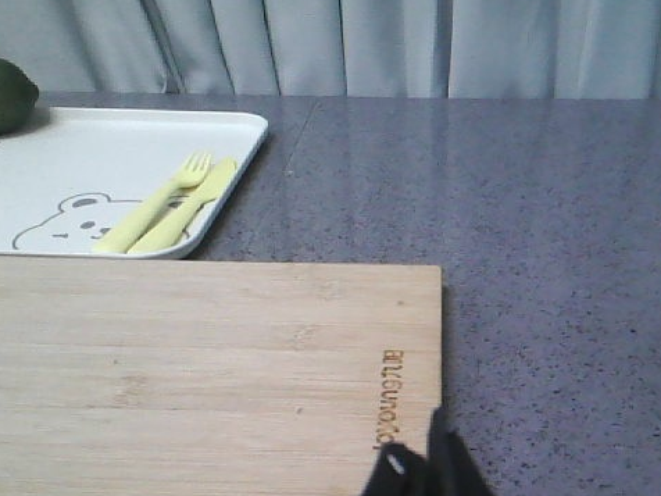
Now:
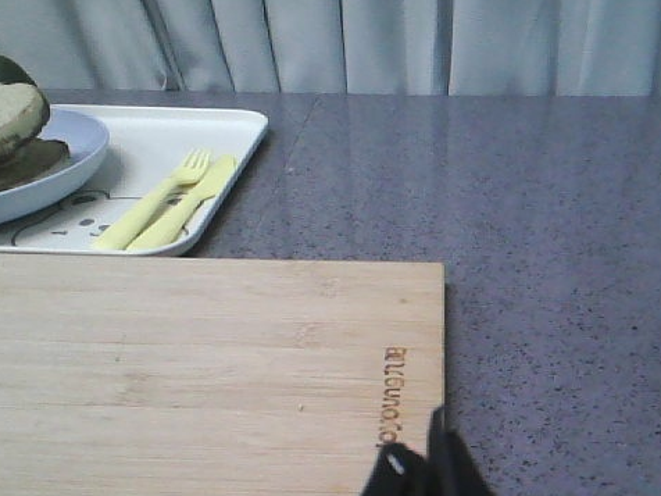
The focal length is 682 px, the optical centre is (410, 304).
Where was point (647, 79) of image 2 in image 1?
[646, 82]
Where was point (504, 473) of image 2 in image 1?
[503, 475]
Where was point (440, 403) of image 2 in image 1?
[438, 405]
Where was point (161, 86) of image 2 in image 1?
[161, 89]
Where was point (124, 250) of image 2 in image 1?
[124, 253]
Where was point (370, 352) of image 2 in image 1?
[367, 354]
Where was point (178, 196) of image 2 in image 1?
[179, 199]
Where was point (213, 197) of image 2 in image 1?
[214, 201]
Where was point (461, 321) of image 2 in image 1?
[460, 324]
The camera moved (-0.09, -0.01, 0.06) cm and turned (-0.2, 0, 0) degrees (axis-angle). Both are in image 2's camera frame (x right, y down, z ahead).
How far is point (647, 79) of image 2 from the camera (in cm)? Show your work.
Same point in image 1: (646, 82)
Lens distortion: small
Corrected for the turn = (646, 82) rotated by (0.2, 0, 0) degrees = (646, 79)
Parallax in x = 646 - 647 = -1 px, too small to triangulate
Depth by eye ~ 70.7 cm
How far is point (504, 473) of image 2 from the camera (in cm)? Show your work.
Same point in image 1: (503, 475)
Lens distortion: small
Corrected for the turn = (503, 475) rotated by (0.2, 0, 0) degrees = (503, 472)
Parallax in x = 503 - 504 = -1 px, too small to triangulate
Depth by eye ~ 29.8 cm
